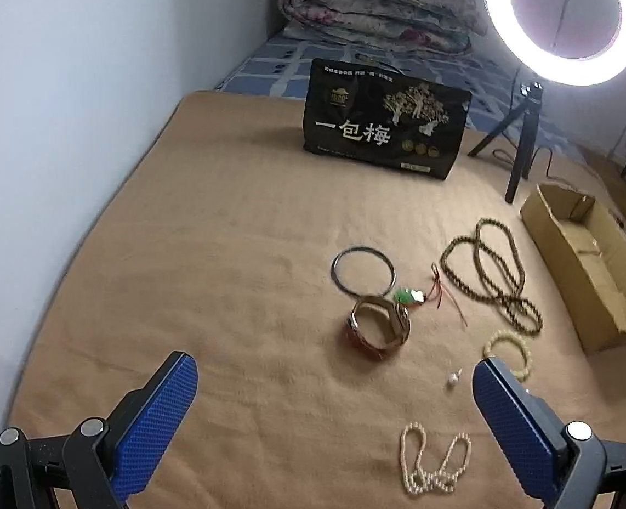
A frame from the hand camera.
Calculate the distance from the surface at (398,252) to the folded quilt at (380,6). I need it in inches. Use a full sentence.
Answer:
The distance of the surface at (398,252) from the folded quilt at (380,6) is about 39.6 in.
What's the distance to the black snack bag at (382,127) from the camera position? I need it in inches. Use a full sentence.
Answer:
The distance between the lens and the black snack bag at (382,127) is 18.2 in.
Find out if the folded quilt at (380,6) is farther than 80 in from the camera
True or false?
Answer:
false
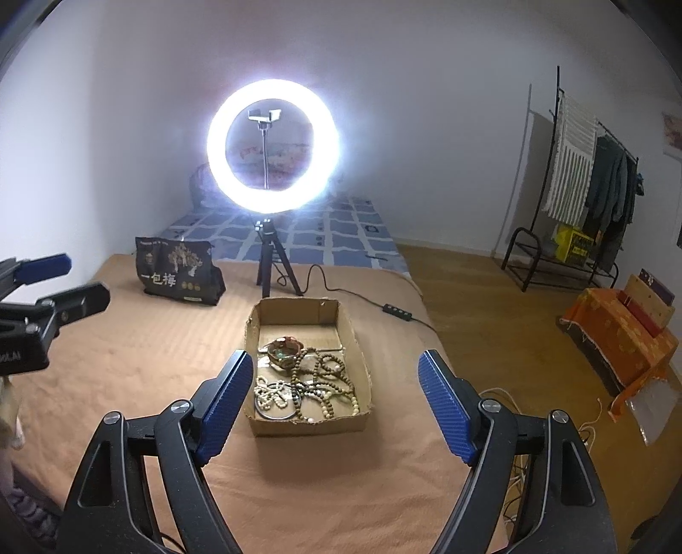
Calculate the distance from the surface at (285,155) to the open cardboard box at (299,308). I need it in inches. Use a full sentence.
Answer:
The distance of the surface at (285,155) from the open cardboard box at (299,308) is about 35.3 in.
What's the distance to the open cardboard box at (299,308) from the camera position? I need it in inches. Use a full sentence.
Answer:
The distance between the lens and the open cardboard box at (299,308) is 20.0 in.
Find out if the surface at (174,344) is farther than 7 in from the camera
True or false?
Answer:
true
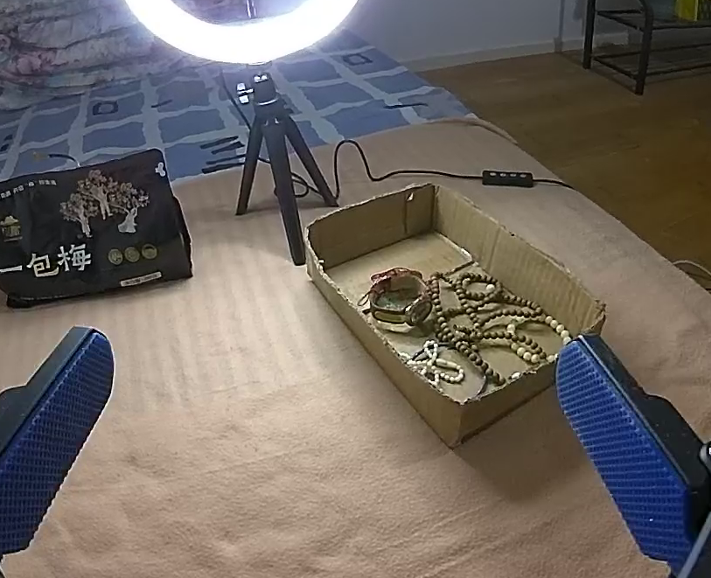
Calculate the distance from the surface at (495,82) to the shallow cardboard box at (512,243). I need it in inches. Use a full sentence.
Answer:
The distance of the surface at (495,82) from the shallow cardboard box at (512,243) is about 60.7 in.
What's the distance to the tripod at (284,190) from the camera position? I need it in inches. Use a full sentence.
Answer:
The distance between the lens and the tripod at (284,190) is 22.5 in.
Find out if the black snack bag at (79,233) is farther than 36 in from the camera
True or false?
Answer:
false
